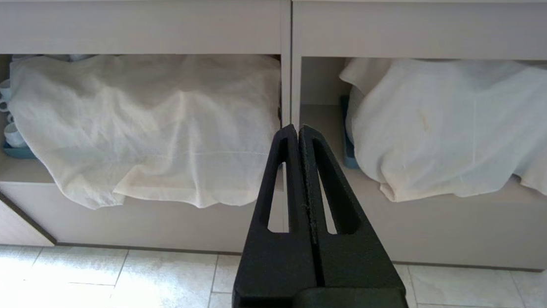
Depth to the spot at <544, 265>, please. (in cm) 101.3cm
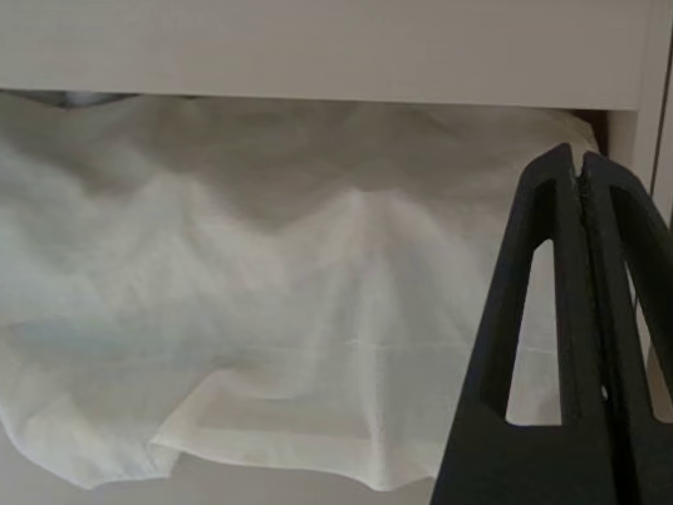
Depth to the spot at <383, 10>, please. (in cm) 50.7cm
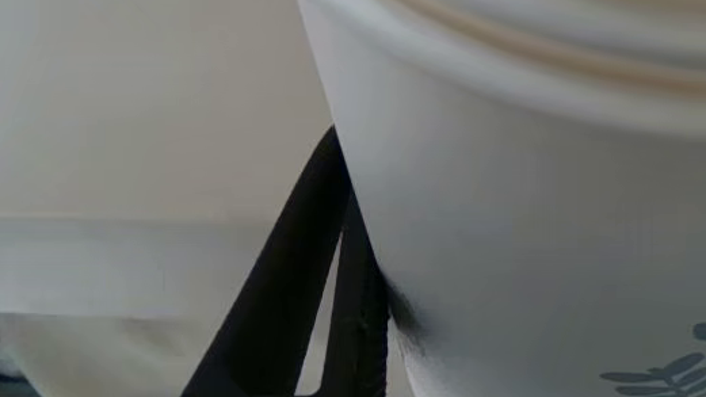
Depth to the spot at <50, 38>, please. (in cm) 38.1cm
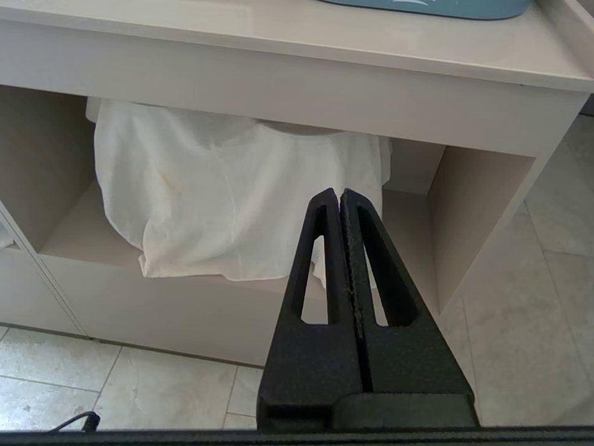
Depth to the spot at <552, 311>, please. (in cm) 126.9cm
